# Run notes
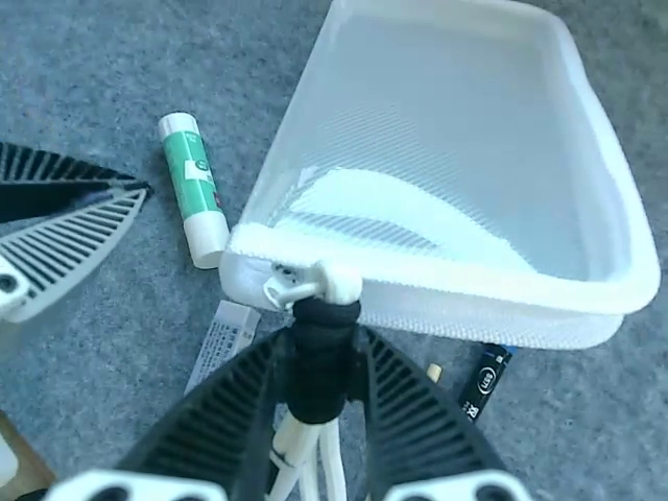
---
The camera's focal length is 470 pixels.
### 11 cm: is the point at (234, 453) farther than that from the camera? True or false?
False

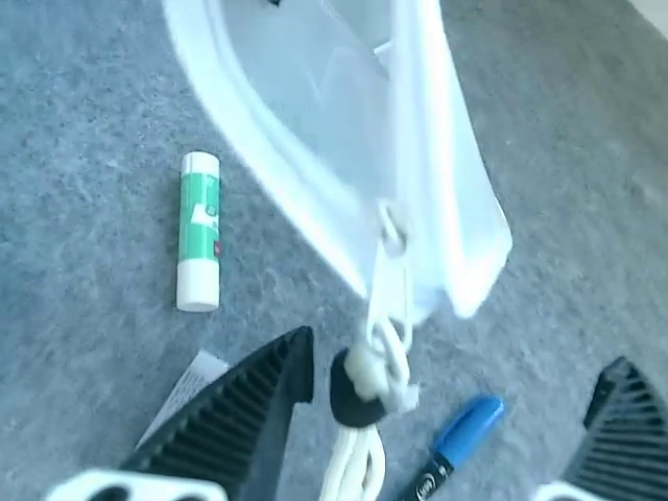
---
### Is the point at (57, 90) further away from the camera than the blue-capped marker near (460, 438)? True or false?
True

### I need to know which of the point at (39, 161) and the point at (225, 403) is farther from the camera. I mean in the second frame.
Probably the point at (39, 161).

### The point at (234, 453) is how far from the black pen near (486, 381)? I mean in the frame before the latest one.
My estimate is 14.4 cm.

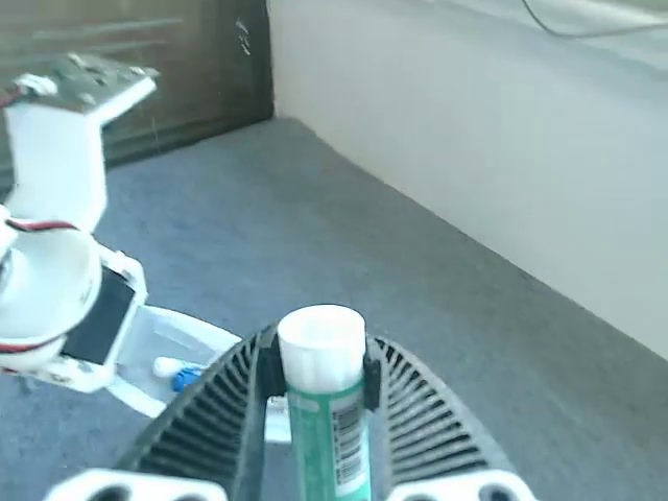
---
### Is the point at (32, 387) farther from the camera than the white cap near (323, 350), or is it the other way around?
My answer is the point at (32, 387).

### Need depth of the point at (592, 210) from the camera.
44.3 cm or so.

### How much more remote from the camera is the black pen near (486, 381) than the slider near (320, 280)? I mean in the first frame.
Approximately 8.2 cm.

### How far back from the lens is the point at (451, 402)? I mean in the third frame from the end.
I'd say 9.5 cm.

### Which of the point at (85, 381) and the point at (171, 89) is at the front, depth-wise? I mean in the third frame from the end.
The point at (85, 381), by the look of it.

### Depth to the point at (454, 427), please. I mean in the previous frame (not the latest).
Roughly 23.2 cm from the viewpoint.

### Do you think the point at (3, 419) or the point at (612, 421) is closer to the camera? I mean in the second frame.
Pretty sure it's the point at (612, 421).

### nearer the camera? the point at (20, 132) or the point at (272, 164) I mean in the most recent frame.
The point at (20, 132) is closer.

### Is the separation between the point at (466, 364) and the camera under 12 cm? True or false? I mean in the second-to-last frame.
False

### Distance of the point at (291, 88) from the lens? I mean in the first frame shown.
Somewhere near 26.7 cm.

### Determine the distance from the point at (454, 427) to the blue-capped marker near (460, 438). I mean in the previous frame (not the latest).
Estimated: 0.7 cm.

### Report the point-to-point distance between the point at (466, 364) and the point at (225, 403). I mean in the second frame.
That's roughly 17.9 cm.

